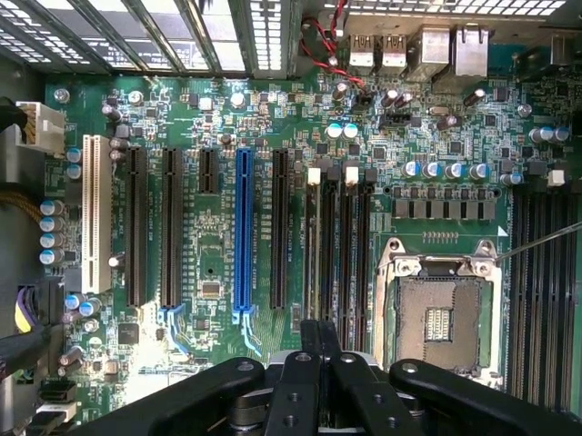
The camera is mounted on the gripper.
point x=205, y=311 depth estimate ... 20.9cm
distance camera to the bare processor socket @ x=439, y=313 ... 21.1cm
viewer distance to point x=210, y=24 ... 15.1cm
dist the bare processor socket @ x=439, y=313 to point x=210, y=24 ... 19.4cm
